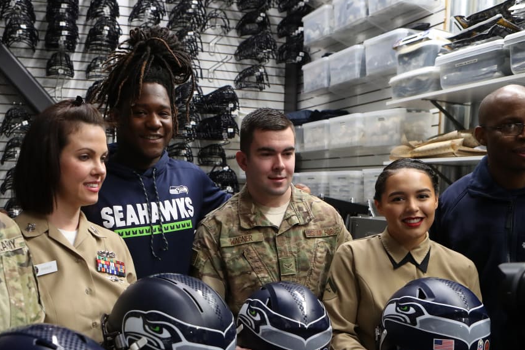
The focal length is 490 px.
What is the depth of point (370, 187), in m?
4.617
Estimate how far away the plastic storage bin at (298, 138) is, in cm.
571.1
